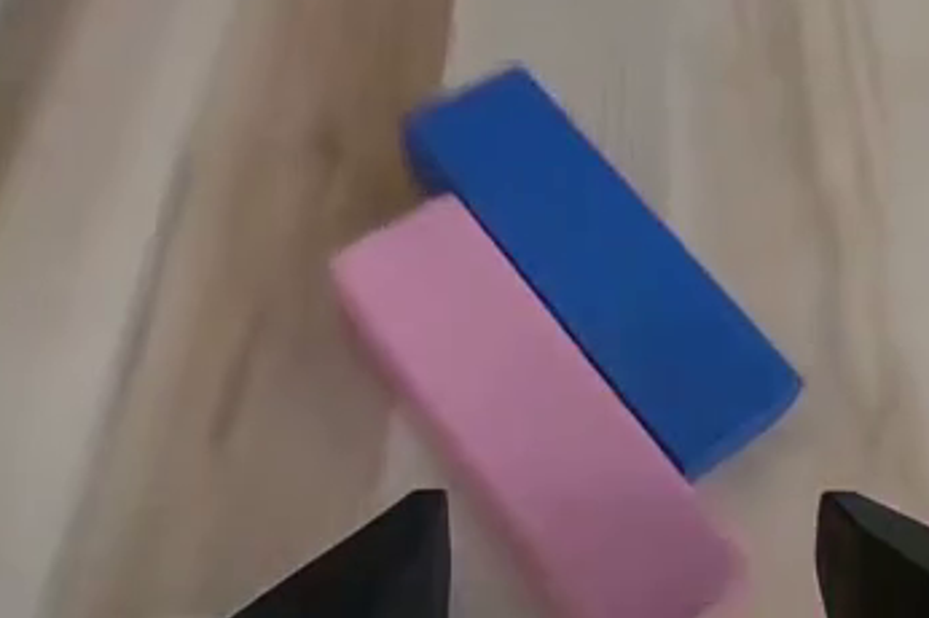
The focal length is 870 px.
**vertical distance from gripper axis to the blue block @ (605, 310) (tool frame), in cm? A rough figure will do. Write numbers in words.**
Up two centimetres.

**Can you see if the pink block @ (532, 476) is left of the fingertips? (yes/no)**
Yes.

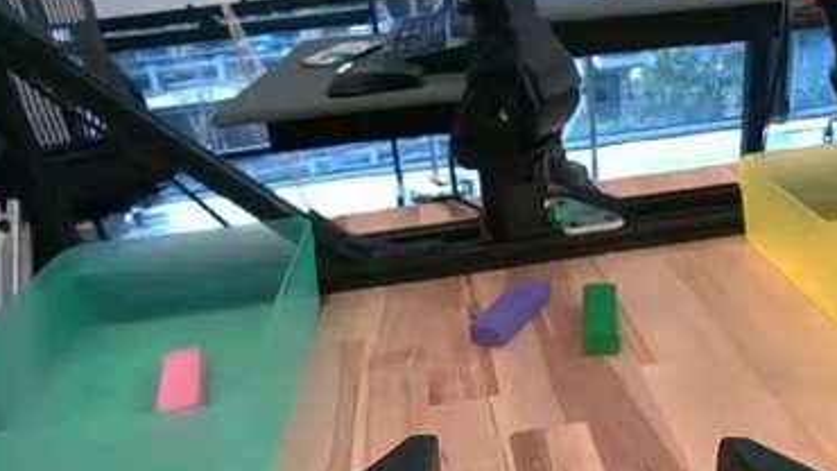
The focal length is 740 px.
**Can you see if the pink block @ (179, 377) is left of the fingertips? (yes/no)**
Yes.

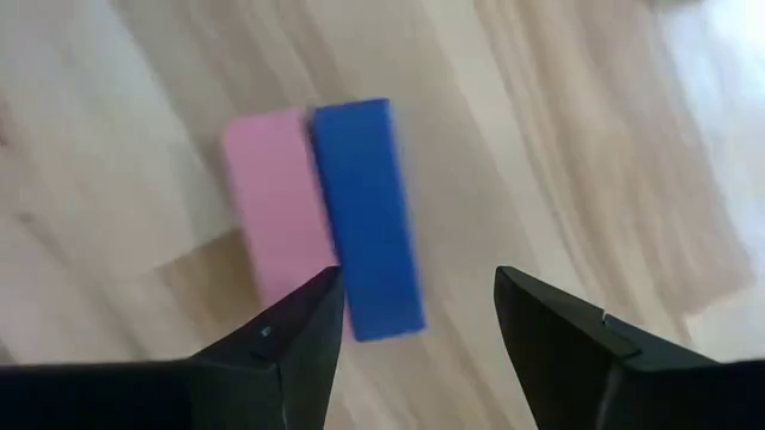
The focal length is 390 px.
**Can you see if the blue block @ (367, 215) is left of the fingertips? (yes/no)**
Yes.

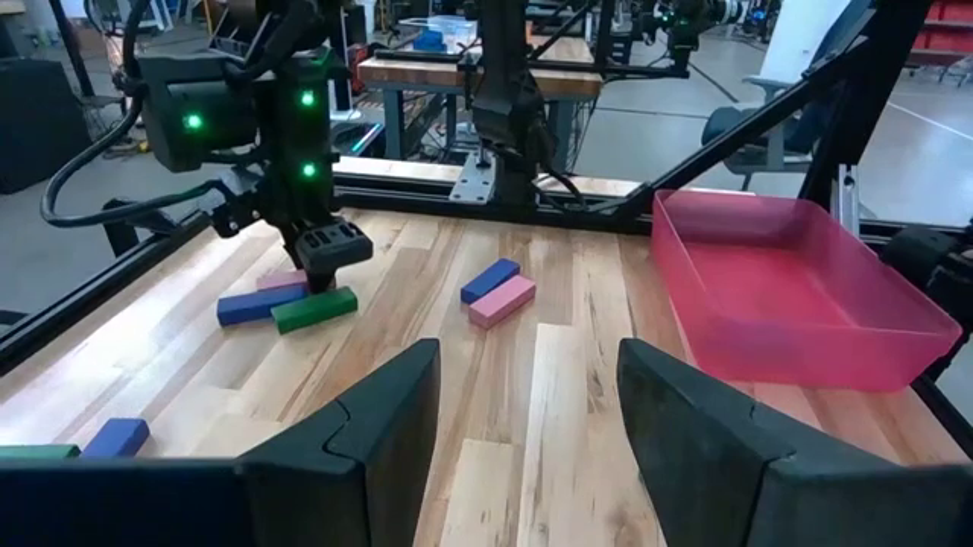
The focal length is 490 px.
**Can you see if the green block @ (316, 309) is left of the fingertips? (yes/no)**
Yes.

